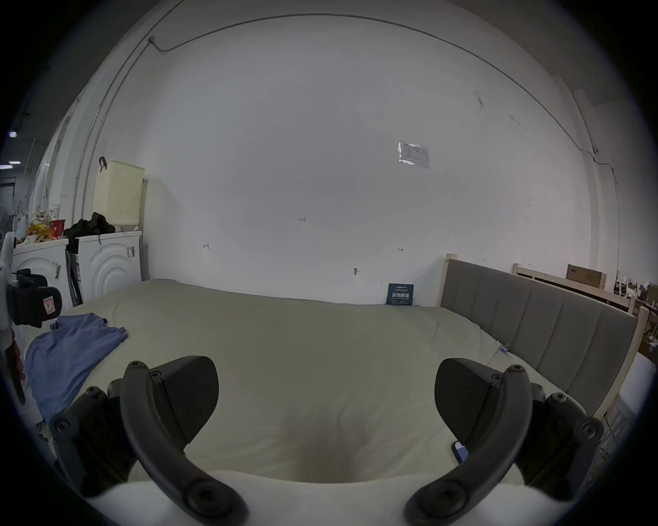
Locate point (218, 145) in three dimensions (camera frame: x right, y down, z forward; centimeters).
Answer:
(-74.8, -79.9, 102.1)

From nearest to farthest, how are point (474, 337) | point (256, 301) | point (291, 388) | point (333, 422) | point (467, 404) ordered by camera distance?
point (467, 404), point (333, 422), point (291, 388), point (474, 337), point (256, 301)

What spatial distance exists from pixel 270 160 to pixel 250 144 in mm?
199

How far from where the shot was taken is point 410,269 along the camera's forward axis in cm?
115.8

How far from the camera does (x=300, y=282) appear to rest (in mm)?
1157

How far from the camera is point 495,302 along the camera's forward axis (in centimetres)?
62.9

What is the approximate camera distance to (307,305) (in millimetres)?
1010

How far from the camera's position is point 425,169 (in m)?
1.07

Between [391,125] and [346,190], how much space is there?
1.870ft

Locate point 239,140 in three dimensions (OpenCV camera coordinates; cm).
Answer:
(-59.0, -80.8, 102.2)

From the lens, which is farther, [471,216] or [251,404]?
[471,216]

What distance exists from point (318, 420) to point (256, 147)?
1352 millimetres

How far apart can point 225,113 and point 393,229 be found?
1.43 metres

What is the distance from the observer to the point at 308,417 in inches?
12.99

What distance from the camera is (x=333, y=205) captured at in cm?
109.9

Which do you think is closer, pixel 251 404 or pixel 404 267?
pixel 251 404

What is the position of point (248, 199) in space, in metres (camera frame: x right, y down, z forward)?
(-0.493, -0.389, 1.083)

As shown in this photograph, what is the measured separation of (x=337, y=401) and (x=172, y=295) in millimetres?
1015

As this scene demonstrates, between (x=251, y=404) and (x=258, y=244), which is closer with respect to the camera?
(x=251, y=404)

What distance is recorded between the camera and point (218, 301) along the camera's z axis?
901 mm

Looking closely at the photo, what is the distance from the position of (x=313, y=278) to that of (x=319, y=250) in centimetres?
16.9

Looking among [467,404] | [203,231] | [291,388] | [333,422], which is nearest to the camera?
[467,404]

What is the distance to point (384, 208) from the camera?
3.626ft
